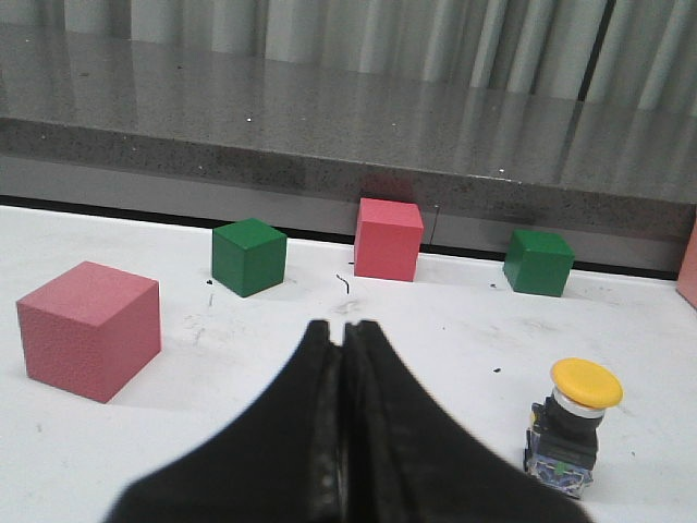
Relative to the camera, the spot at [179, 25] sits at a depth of 110.6 cm.
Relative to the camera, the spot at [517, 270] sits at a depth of 53.1 cm.
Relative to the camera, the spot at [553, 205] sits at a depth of 56.3 cm.
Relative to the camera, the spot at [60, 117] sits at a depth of 55.3 cm.
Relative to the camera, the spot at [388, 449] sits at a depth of 7.1 cm.
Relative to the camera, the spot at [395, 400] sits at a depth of 8.4 cm.
